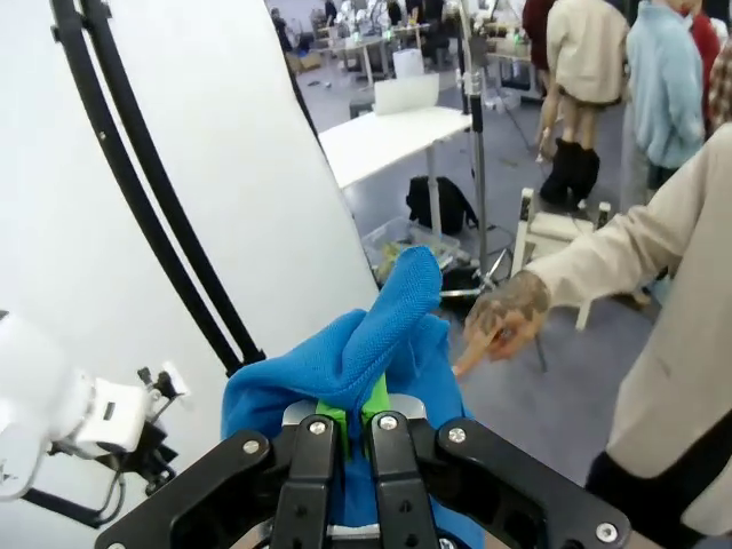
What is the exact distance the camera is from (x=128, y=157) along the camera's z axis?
0.39 meters

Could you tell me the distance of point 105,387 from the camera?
0.36 metres

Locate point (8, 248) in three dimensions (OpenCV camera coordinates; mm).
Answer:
(-536, -53, 454)

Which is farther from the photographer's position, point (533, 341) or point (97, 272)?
point (533, 341)

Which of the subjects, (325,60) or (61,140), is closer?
(61,140)

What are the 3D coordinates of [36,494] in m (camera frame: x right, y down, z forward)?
(-0.355, 0.226, 0.300)

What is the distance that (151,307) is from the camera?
2.382 ft

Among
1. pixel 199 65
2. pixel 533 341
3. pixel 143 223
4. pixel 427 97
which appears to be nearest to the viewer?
pixel 143 223

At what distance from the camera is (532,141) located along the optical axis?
11.768ft

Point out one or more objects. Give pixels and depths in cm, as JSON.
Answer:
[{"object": "person", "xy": [503, 320], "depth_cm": 51.2}]

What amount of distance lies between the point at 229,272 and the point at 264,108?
1.351 feet

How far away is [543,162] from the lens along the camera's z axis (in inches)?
123.02

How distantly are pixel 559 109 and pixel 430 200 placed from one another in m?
1.39

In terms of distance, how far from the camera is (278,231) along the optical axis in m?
1.08

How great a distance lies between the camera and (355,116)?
4026 millimetres

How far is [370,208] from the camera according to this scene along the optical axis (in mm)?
3014

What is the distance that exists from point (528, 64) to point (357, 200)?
313.1 cm

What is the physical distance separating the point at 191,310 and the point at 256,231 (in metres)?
0.51
